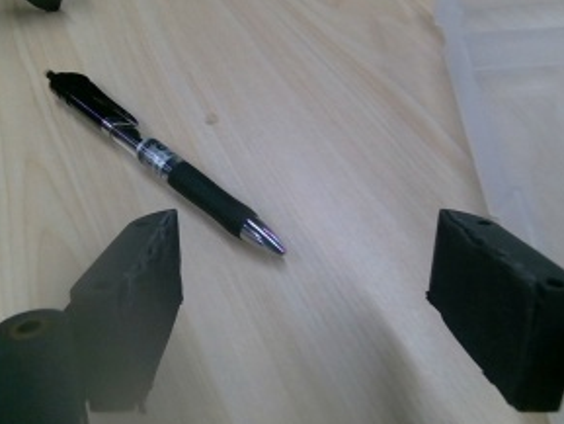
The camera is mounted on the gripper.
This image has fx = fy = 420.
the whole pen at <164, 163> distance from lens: 0.163 m.
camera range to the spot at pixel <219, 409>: 0.128 m.
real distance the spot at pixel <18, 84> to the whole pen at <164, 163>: 0.107 m.
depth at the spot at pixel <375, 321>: 0.139 m.
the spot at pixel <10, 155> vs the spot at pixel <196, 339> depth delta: 0.046 m.
